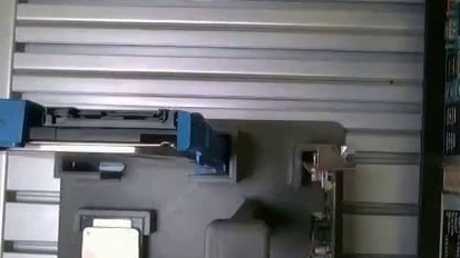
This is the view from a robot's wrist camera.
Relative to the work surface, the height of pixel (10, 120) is sixteen centimetres.
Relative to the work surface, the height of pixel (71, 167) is four centimetres.
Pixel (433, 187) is two centimetres above the work surface.
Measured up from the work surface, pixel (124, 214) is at two centimetres.
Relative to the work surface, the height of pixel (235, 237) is fifteen centimetres.
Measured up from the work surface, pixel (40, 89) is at zero centimetres.
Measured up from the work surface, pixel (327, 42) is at zero centimetres.
